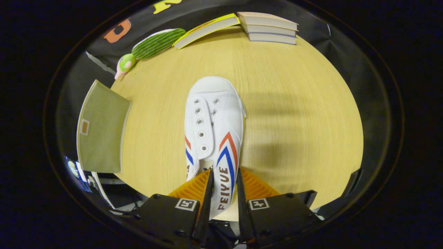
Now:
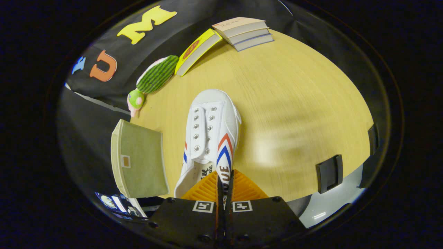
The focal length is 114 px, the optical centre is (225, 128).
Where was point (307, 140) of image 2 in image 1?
[286, 163]
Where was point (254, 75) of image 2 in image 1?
[255, 68]
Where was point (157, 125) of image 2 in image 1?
[132, 93]
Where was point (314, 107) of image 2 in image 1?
[310, 128]
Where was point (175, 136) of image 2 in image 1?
[141, 111]
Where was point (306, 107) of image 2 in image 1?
[300, 125]
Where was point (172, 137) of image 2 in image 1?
[138, 111]
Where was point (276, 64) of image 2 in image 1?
[286, 65]
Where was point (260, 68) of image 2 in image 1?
[266, 64]
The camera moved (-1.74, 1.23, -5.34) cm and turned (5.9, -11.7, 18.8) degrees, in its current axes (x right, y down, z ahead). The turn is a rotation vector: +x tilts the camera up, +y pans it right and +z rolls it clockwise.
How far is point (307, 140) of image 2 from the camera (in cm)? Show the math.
Match in image 1: (286, 163)
Lens distortion: too large to triangulate
Estimated depth ≈ 17.6 cm
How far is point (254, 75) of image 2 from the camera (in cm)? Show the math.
Match in image 1: (255, 68)
Lens distortion: too large to triangulate
Estimated depth ≈ 26.5 cm
